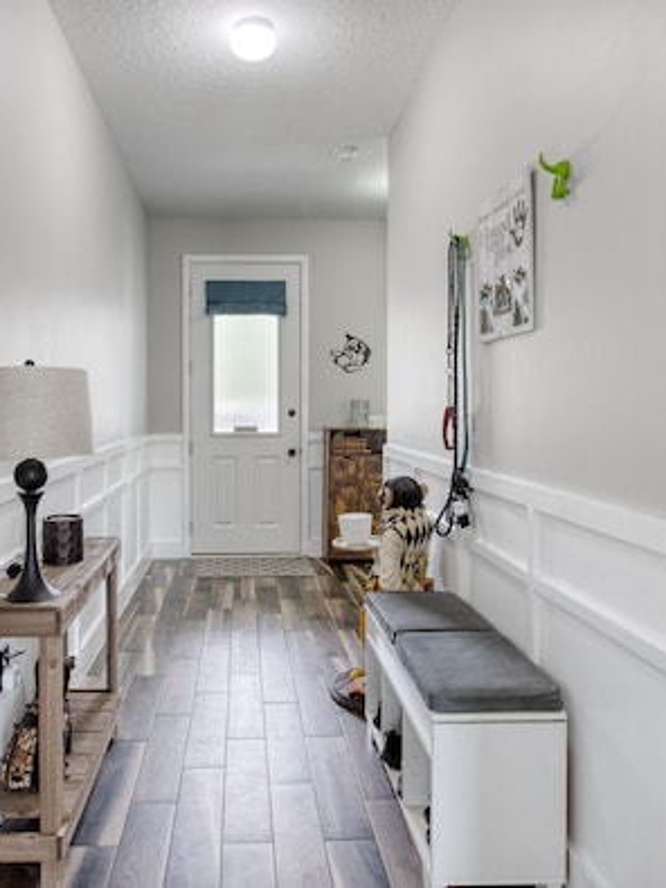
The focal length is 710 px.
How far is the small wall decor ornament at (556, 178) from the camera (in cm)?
172.1
